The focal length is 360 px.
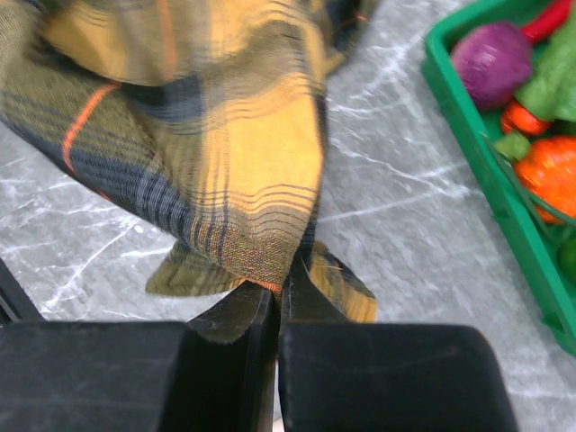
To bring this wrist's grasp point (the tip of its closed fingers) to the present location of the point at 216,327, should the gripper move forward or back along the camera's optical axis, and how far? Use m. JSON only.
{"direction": "back", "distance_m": 0.077}

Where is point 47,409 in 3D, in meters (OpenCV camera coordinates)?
(-0.021, 0.016, 0.029)

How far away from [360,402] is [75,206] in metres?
0.397

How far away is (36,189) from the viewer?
352 millimetres

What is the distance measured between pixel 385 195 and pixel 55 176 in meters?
0.334

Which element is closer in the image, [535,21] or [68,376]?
[68,376]

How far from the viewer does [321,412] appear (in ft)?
0.095

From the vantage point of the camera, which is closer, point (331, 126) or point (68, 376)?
point (68, 376)

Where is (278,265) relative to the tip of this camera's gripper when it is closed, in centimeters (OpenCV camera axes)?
(0.0, -0.1, -2.9)

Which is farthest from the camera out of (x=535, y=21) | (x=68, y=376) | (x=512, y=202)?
(x=535, y=21)

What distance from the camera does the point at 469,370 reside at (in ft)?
0.101

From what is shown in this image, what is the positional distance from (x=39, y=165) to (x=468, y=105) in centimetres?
40.9

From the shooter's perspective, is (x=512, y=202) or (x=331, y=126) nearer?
(x=512, y=202)

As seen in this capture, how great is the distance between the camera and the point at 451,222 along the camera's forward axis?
0.367m

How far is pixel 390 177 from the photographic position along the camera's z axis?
362 millimetres

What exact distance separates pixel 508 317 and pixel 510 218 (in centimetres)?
12.9

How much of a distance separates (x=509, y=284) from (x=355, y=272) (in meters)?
0.166

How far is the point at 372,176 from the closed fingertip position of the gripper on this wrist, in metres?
0.235

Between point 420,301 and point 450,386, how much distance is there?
36.9 cm

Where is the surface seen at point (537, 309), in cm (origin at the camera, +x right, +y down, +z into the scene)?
(26.0, 10.2, 37.5)

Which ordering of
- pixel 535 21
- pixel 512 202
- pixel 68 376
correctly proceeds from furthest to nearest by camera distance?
pixel 535 21 → pixel 512 202 → pixel 68 376

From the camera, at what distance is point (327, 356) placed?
0.032 m

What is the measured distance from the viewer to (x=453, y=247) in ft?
1.209

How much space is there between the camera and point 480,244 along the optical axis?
0.369m

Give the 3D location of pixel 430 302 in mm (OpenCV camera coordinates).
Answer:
(143, 93, 371)

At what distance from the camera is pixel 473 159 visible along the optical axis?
34.8 centimetres

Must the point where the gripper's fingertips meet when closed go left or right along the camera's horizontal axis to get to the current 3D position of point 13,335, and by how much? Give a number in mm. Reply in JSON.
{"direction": "left", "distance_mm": 22}
